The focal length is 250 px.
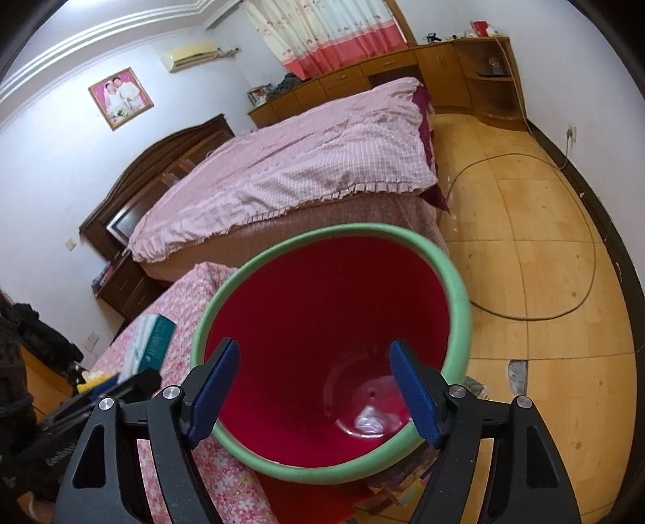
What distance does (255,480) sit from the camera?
0.495ft

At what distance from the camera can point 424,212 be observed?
56.7 cm

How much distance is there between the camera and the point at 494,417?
58 millimetres

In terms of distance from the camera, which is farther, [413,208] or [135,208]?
[135,208]

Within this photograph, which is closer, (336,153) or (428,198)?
(428,198)

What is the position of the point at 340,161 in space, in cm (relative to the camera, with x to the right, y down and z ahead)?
(5.7, -28.4, 57.2)

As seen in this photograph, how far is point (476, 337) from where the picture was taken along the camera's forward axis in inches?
24.62

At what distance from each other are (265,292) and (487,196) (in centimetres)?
121.2

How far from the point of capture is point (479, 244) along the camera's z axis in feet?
2.735

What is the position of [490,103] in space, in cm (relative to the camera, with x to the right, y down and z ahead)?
(149.0, -148.3, 135.2)

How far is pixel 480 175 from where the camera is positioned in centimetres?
109.5

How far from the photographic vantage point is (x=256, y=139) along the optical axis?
1.842m

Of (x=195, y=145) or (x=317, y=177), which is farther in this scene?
(x=195, y=145)

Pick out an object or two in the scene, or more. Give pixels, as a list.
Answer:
- small crumpled clear wrapper (369,423)
- cable (594,254)
- teal-and-white box (151,339)

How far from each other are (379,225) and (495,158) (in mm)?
1558

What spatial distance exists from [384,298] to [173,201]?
6.025 feet

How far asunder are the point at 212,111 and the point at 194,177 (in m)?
1.317

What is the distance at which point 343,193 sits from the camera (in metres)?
0.563
